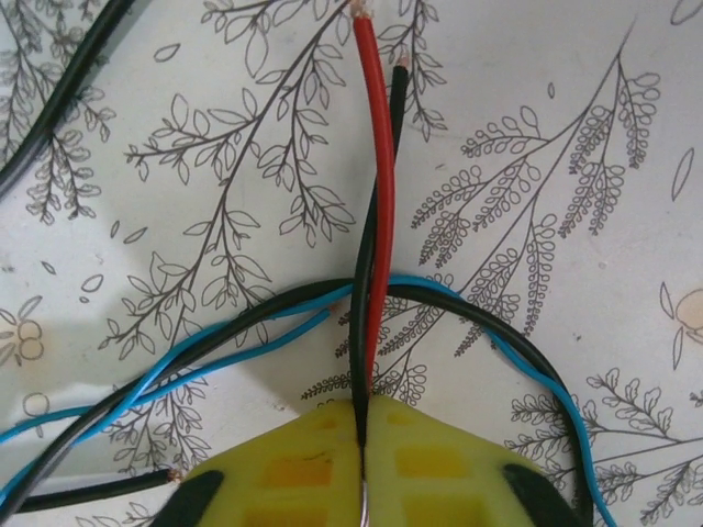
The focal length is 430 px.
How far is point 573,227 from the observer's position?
90 mm

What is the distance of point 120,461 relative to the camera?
9.5 centimetres

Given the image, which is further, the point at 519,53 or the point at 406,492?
the point at 519,53

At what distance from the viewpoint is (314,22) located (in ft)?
0.277

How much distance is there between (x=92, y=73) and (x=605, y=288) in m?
0.116

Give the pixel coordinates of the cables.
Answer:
(380, 165)

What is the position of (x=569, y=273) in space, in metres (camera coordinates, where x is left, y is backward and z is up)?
(-0.046, -0.091, -0.002)

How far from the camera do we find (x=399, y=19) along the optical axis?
0.277 ft

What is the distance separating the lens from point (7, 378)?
3.65 inches

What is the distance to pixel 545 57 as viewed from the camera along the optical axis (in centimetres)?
8.6

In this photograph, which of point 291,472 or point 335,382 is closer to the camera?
point 291,472

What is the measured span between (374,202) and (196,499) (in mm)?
59

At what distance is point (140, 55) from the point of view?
8.5cm

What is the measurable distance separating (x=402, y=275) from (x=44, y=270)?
7.6 cm

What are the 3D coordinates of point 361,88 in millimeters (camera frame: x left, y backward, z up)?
(-1, -86, 36)

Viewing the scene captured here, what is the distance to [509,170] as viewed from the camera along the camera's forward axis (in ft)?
0.290

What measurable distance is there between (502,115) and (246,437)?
0.088 m
